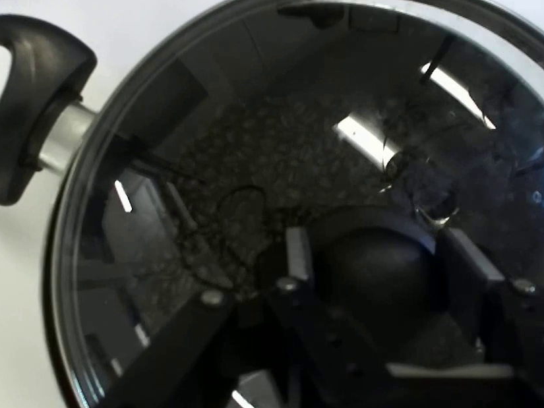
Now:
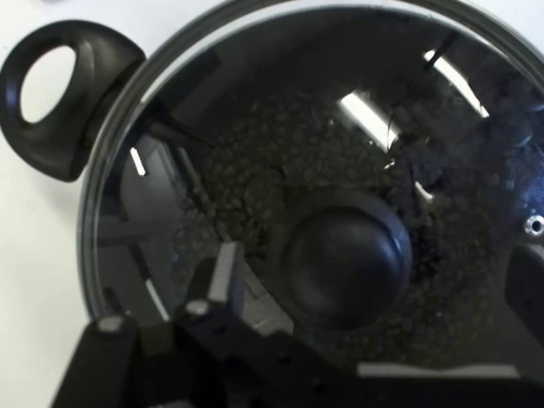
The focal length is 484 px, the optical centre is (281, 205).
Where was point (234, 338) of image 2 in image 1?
on the gripper
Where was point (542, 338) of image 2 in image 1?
on the gripper
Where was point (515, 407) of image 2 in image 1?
on the gripper
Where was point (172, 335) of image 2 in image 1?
on the gripper
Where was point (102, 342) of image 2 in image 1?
on the gripper
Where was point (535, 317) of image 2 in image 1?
on the gripper
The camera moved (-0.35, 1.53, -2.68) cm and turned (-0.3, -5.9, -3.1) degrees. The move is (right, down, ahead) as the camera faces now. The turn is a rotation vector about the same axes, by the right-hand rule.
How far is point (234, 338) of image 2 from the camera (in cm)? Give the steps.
Match in image 1: it moves with the camera, so can't triangulate
Depth ≈ 10.4 cm
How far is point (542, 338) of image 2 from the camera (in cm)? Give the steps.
Match in image 1: it moves with the camera, so can't triangulate
Depth ≈ 14.0 cm
